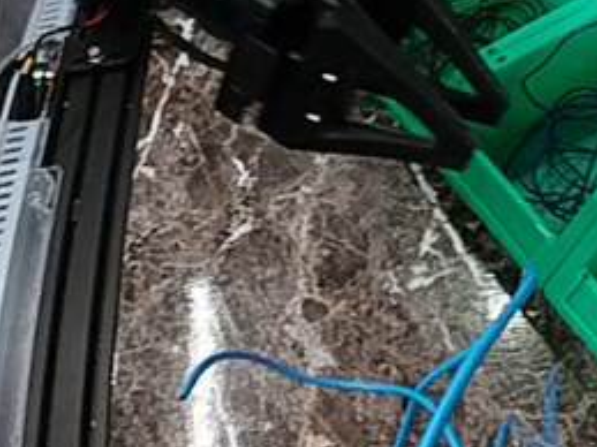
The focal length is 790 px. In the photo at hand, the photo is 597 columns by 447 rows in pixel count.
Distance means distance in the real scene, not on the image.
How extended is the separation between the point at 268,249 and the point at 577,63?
232 mm

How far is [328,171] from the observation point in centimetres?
53.2

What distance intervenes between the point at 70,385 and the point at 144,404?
53 millimetres

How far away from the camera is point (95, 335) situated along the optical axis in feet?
1.652

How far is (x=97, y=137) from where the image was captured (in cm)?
59.4

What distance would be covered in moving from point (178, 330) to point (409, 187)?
0.174 metres

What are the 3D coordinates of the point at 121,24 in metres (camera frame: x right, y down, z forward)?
(-0.155, -0.166, 0.653)

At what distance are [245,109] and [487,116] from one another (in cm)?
11.0

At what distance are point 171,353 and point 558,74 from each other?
30.0 centimetres

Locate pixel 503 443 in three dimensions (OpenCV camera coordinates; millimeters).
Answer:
(107, 121, 408)

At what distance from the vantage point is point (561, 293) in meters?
0.408

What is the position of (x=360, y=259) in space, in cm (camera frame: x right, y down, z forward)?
(3.8, 2.2, 49.1)

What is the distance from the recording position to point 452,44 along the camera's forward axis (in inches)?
13.10

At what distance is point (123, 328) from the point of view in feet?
1.631

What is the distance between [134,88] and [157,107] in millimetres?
32

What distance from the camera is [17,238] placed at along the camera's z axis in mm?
553

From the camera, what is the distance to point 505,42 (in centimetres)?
45.6

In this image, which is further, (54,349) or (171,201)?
(171,201)

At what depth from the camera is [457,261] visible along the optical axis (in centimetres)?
47.5
